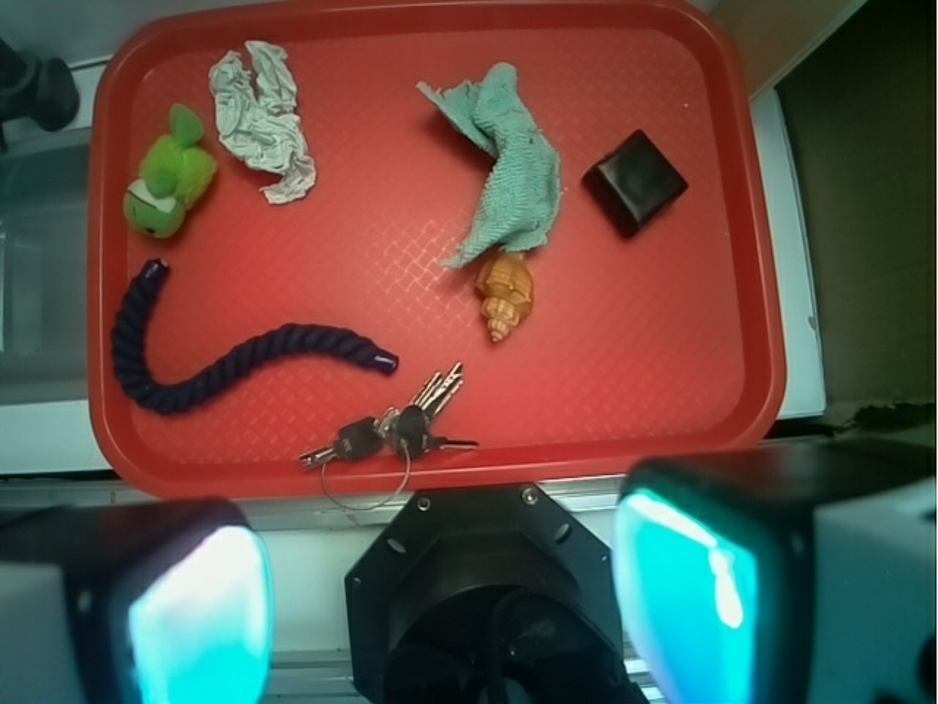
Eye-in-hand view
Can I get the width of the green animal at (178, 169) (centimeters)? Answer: About 3.6 centimeters
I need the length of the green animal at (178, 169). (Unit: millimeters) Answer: About 68 millimeters
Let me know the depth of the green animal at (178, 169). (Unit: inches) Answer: About 10.2 inches
